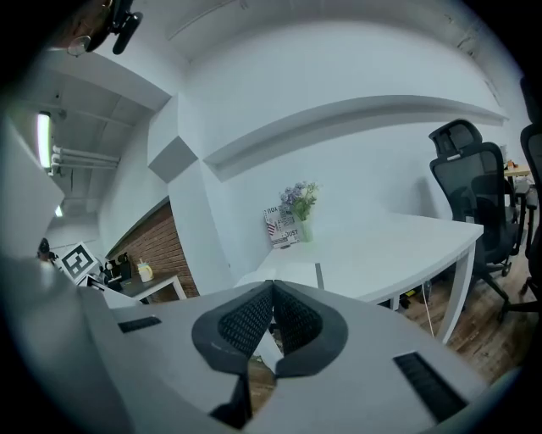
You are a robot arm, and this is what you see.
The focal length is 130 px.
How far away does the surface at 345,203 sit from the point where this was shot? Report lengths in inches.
Around 28.8 in.
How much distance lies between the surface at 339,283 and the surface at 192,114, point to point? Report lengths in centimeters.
132.7 cm or so.
